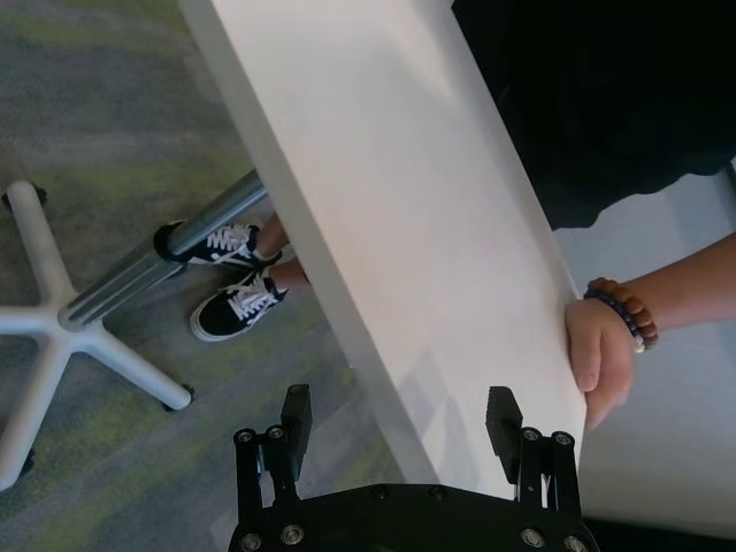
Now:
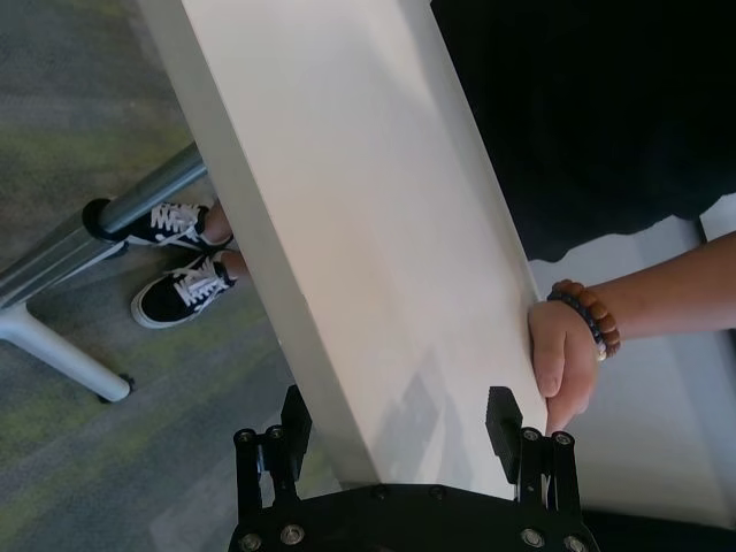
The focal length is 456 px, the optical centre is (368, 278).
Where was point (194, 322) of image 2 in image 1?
[247, 335]
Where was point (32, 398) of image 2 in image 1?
[107, 406]
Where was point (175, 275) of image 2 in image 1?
[228, 291]
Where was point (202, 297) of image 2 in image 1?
[254, 311]
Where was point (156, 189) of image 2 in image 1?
[218, 214]
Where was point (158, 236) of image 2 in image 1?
[213, 255]
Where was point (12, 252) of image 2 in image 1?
[88, 274]
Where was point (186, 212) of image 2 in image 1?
[239, 231]
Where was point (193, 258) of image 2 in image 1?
[245, 274]
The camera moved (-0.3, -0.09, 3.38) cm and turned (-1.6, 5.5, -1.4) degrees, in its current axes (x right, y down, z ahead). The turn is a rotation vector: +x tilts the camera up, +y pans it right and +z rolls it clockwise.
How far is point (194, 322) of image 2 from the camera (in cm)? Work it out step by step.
Match in image 1: (247, 335)
Lens distortion: small
Without the rotation = (247, 335) rotated by (1.6, -5.5, 1.4) degrees = (198, 320)
Disparity in x = 198 - 194 = 4 px, too small to triangulate
Depth by eye ≈ 102.6 cm
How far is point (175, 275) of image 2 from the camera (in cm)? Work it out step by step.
Match in image 1: (228, 291)
Lens distortion: small
Without the rotation = (228, 291) rotated by (1.6, -5.5, 1.4) degrees = (178, 274)
Disparity in x = 178 - 175 = 3 px, too small to triangulate
Depth by eye ≈ 95.1 cm
